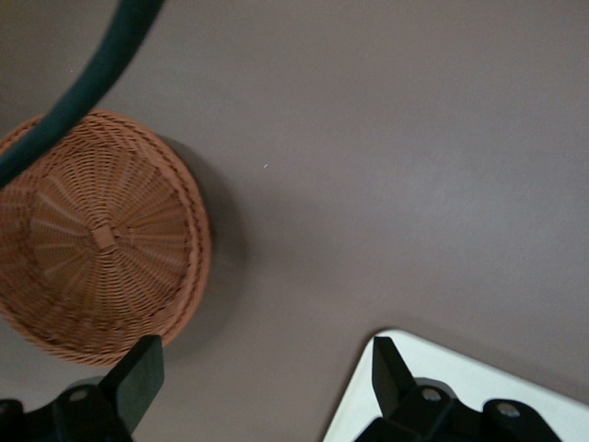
### Give the depth of the tray at pixel <460, 387> relative to the camera. [m] Roughly is fine.
Depth: 0.42 m.

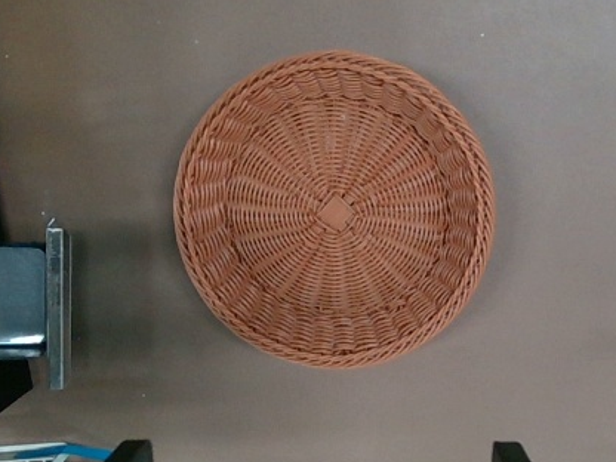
### Give the depth of the basket at pixel <333, 208> relative to the camera. [m] Roughly is fine.
Depth: 0.57 m.

